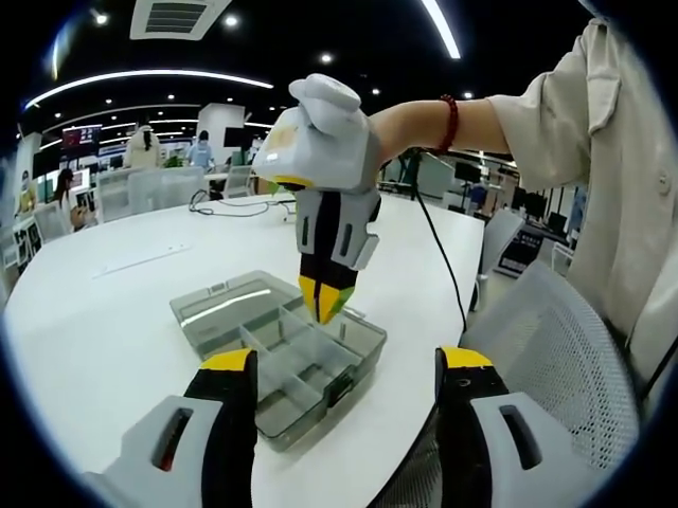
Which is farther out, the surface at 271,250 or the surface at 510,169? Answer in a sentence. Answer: Comparing the surface at 271,250 with the surface at 510,169, the object at greater depth is the surface at 510,169.
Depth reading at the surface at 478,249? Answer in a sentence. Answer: The depth of the surface at 478,249 is 0.743 metres.
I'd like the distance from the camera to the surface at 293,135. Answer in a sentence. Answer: Seen from the camera, the surface at 293,135 lies at a depth of 0.116 metres.
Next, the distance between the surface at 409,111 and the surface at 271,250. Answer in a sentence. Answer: In the real scene, the surface at 409,111 and the surface at 271,250 are separated by 0.435 metres, point to point.
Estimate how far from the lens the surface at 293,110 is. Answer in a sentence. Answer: The surface at 293,110 sits 0.119 metres from the camera.
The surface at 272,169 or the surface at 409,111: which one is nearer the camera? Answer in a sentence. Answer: Measured from the camera, the closer of the surface at 272,169 and the surface at 409,111 is the surface at 272,169.
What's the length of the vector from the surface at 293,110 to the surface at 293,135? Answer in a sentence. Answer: Taking depth into account, the surface at 293,110 and the surface at 293,135 are 0.023 metres apart.
